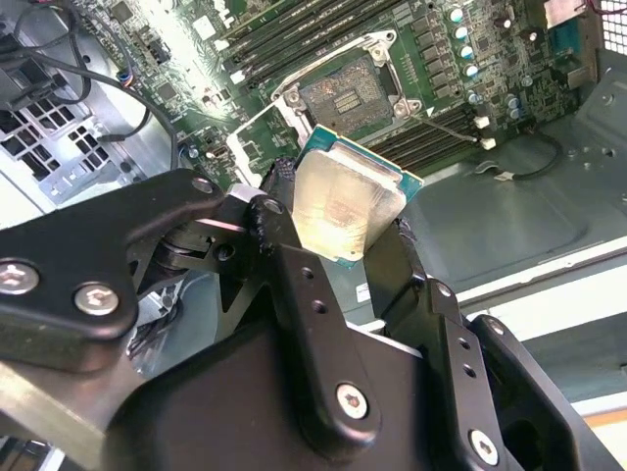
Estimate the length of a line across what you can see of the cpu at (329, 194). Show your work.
Actual span ≈ 4.1 cm
Opposite edges: (295, 176), (387, 225)
Span in pixels = √((387 − 295)² + (225 − 176)²) = 104 px
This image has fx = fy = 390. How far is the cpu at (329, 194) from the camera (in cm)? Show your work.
Depth = focal length × actual span / span in pixels = 390 × 4.1 / 104 = 15.4 cm
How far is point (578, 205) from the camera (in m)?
0.24
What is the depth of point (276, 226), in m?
0.10
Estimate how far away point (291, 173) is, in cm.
13.6
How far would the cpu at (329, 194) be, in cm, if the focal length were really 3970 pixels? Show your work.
Depth = focal length × actual span / span in pixels = 3970 × 4.1 / 104 = 156.5 cm
